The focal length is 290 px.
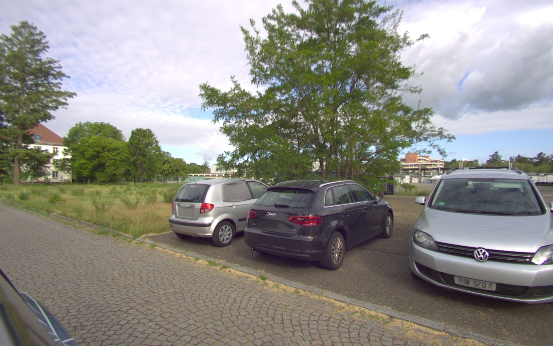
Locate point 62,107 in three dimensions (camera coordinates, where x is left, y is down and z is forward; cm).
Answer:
(4130, -1231, 5648)

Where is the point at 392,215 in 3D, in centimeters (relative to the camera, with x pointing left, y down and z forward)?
(-288, 101, 690)

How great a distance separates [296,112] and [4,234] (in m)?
9.64

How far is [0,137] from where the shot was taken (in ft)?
163

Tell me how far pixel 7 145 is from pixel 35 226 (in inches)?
2441

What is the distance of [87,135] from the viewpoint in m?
76.3

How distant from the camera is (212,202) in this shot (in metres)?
6.28

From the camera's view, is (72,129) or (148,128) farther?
(72,129)

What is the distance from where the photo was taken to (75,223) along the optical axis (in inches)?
402

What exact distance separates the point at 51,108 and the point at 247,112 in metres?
58.9

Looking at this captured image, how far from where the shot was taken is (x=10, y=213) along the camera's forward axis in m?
13.1

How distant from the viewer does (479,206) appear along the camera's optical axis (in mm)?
3879

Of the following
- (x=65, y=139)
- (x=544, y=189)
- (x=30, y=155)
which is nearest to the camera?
(x=544, y=189)

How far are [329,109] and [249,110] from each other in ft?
11.5

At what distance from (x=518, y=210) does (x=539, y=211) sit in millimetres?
252

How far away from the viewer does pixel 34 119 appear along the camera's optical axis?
50.0 m

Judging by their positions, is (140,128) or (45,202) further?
(140,128)

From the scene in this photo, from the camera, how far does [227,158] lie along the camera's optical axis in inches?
466

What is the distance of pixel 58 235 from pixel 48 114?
185 ft

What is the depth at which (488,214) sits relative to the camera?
370 cm

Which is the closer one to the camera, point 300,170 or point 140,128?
point 300,170

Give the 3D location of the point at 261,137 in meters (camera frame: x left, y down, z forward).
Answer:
(0.39, -1.21, 10.25)

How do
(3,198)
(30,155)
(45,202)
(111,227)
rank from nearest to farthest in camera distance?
(111,227), (45,202), (3,198), (30,155)
